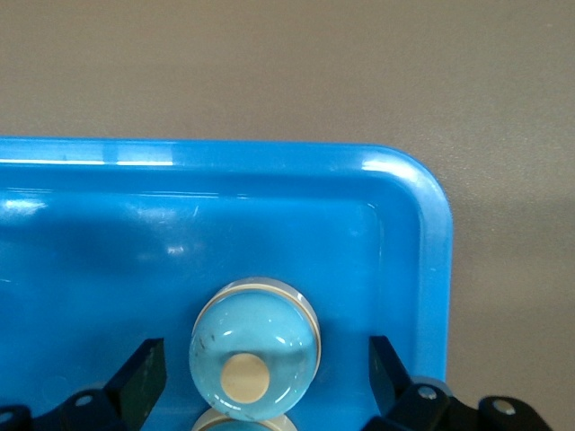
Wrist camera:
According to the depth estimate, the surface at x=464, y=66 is 17.6 centimetres from the camera.
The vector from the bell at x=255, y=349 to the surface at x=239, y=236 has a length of 5.9 centimetres.
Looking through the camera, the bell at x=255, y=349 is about 14.2 centimetres away.
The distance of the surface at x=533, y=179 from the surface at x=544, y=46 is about 6.7 centimetres.
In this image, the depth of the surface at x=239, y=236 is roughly 18.0 centimetres.
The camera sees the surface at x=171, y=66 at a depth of 18.2 centimetres.
